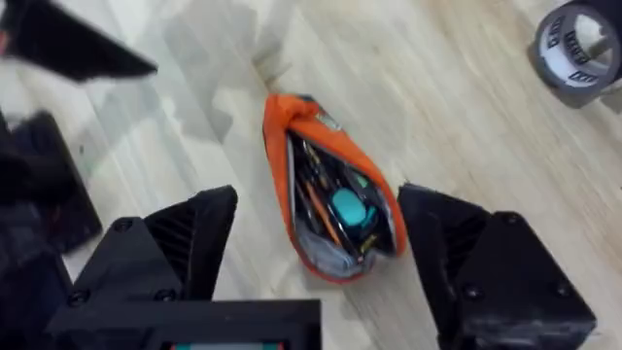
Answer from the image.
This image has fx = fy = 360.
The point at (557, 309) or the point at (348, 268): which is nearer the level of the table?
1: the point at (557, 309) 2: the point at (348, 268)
2: the point at (348, 268)

